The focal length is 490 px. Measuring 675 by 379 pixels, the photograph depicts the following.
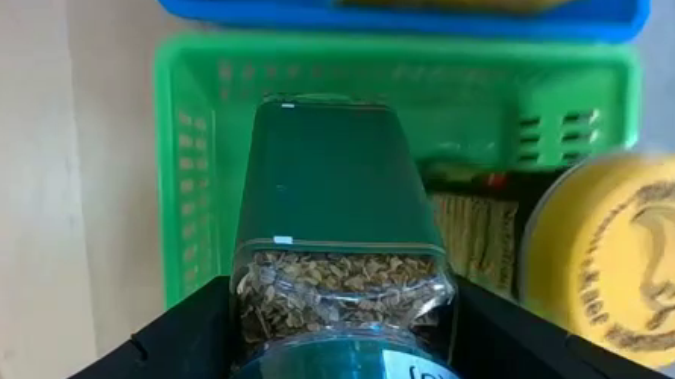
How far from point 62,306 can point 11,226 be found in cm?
3.6

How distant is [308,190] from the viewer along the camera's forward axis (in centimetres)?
10.1

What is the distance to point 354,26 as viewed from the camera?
0.145m

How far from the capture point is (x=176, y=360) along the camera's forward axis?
0.217 feet

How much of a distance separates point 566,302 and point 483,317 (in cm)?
3.1

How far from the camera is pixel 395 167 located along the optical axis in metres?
0.111

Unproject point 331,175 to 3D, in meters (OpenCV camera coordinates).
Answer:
(-0.002, -0.003, 0.106)

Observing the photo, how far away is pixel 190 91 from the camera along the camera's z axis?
15.1cm

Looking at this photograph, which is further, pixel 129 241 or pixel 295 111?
pixel 129 241

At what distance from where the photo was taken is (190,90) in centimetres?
15.1

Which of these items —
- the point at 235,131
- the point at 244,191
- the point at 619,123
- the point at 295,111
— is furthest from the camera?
the point at 235,131

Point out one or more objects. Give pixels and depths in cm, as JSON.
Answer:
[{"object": "yellow round cap", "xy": [642, 256], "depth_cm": 10.7}, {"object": "green bin", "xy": [196, 175], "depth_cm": 16.1}]

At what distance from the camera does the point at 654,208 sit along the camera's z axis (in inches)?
4.14

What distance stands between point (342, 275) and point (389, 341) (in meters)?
0.015

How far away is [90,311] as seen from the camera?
0.601 ft

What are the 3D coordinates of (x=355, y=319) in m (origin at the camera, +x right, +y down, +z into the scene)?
(0.003, 0.021, 0.080)

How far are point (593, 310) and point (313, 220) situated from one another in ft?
0.204
